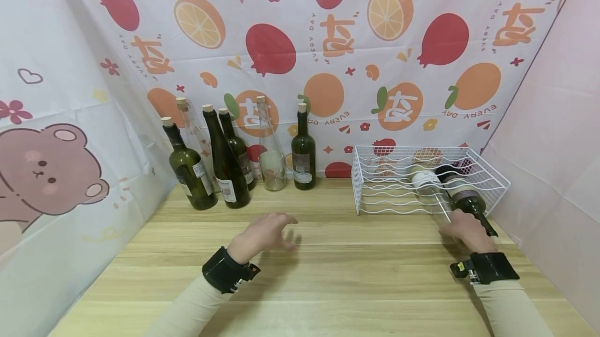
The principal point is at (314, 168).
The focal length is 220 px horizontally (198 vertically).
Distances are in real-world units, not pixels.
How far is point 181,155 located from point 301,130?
1.043ft

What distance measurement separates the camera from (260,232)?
409 mm

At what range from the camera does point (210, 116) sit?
0.509 metres

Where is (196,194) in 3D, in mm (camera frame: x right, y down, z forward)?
(-344, 85, 645)

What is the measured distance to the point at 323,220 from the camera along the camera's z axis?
0.637 meters

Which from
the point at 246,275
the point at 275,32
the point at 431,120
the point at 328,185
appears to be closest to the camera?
the point at 246,275

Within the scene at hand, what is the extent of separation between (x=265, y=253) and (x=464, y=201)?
1.865ft

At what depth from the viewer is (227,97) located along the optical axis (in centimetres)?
58.4

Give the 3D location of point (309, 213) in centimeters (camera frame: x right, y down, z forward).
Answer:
(-1.4, 15.0, 66.0)

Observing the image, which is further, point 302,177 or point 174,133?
point 302,177

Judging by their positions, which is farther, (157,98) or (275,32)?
(157,98)

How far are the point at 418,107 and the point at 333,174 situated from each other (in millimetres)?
360

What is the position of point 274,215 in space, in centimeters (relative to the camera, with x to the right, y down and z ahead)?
(-8.4, 11.2, 46.7)

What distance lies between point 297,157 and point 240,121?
198 mm

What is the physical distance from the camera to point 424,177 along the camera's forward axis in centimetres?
68.4

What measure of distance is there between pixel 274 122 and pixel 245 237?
374 millimetres

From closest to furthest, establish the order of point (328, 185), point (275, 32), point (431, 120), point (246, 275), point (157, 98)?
point (246, 275) < point (275, 32) < point (157, 98) < point (431, 120) < point (328, 185)

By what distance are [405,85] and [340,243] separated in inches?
19.61

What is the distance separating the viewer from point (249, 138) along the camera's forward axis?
0.663 m

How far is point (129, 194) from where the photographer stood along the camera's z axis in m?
0.537

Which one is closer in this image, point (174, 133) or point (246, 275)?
point (246, 275)

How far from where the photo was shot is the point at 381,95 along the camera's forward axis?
59.9 centimetres

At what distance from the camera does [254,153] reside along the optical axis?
0.731m
